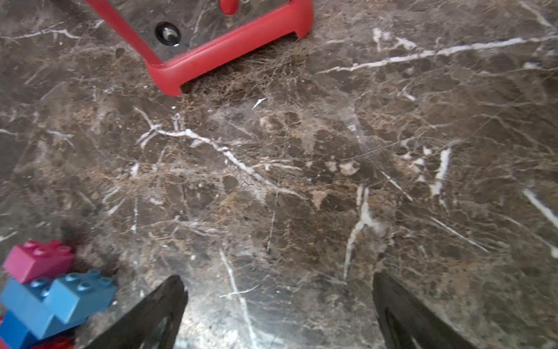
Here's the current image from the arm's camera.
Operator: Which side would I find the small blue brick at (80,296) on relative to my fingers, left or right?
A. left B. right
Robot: A
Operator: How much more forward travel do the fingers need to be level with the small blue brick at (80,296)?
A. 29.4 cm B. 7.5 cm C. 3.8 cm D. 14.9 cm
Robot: C
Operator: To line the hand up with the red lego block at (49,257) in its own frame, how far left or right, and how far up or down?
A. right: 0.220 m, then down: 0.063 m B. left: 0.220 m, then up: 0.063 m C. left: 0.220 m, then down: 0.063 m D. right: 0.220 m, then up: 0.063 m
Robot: C
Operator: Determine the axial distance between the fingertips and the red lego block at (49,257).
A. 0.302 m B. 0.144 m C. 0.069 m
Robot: C
